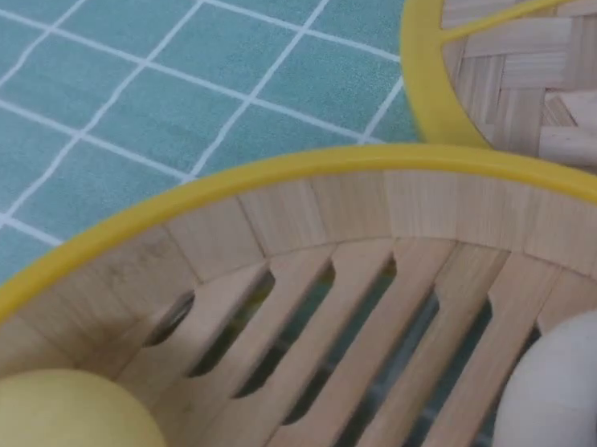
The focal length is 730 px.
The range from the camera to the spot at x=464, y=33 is 0.264 m.
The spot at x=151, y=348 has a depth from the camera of 0.228 m.
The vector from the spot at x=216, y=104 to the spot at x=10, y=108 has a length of 0.114 m.
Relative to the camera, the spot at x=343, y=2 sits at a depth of 0.341 m.
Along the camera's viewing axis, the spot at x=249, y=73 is 0.334 m out.
